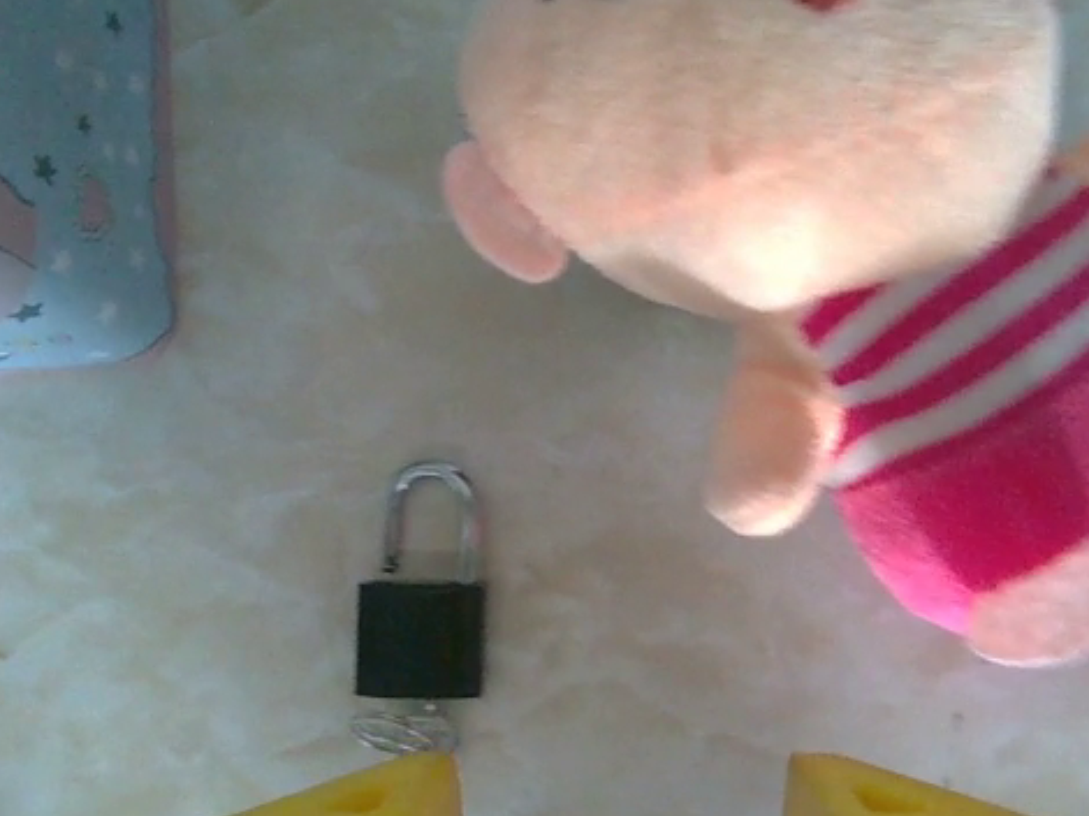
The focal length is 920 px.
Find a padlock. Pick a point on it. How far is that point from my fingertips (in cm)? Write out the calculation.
Where the fingertips would meet: pixel (622, 799), depth ≈ 9.3 cm
Padlock: pixel (418, 624), depth ≈ 22.3 cm
Forward = object depth - fingertip depth = 22.3 - 9.3 = 13.0 cm
Right of the fingertips ≈ -4.9 cm
Down from the fingertips ≈ 0.6 cm
Straight-line distance = sqrt(forward^2 + right^2 + down^2) = sqrt(13.0^2 + (-4.9)^2 + 0.6^2) = 13.9 cm
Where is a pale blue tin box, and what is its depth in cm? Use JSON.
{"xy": [22, 5], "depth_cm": 18.8}
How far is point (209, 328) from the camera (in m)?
0.243
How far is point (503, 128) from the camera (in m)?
0.166
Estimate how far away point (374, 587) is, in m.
0.225
